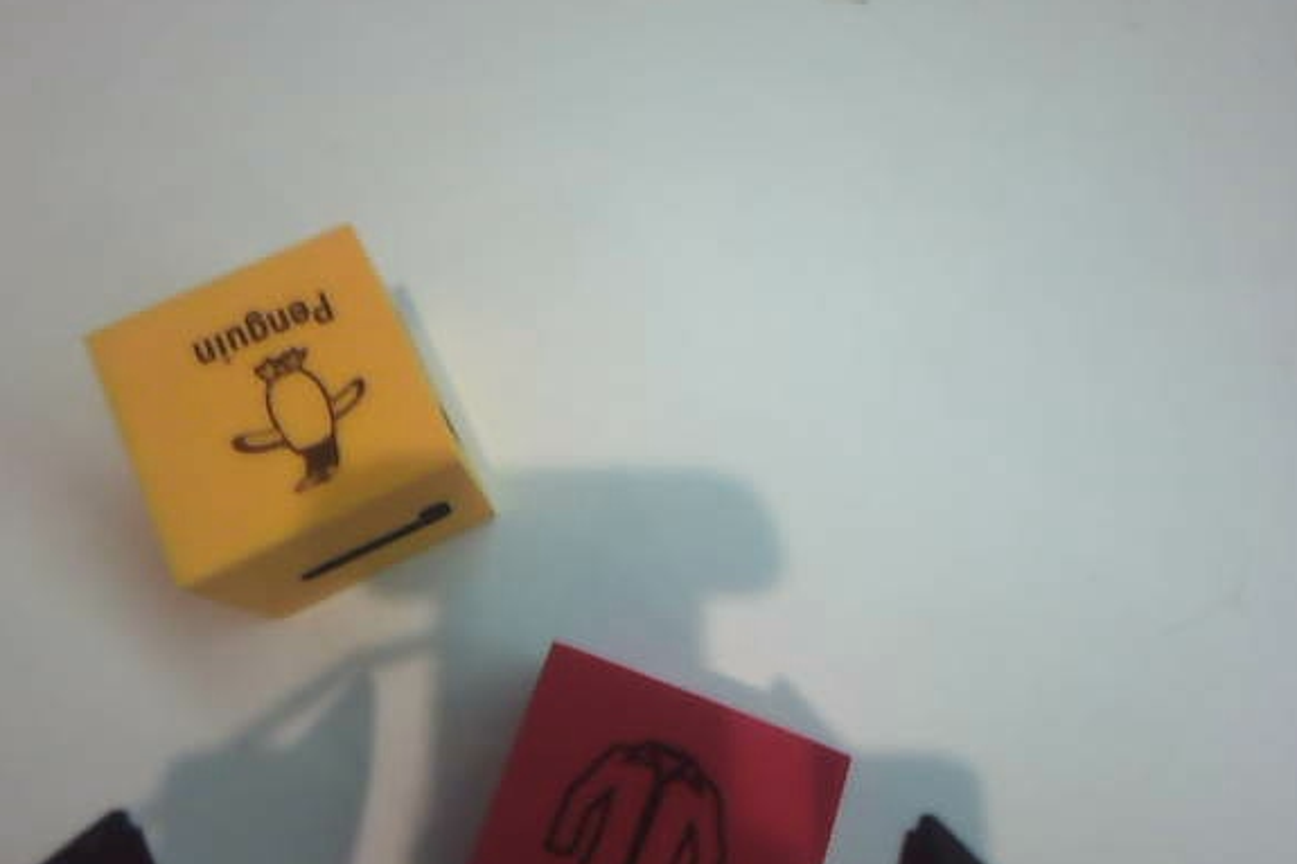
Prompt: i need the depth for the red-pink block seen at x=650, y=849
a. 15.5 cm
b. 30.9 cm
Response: a

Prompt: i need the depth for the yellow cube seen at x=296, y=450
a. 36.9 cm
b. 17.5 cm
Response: b

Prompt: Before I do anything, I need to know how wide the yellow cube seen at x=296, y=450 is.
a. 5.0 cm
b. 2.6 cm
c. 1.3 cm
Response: a

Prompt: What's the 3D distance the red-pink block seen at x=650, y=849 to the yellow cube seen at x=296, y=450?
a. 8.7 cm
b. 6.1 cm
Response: a

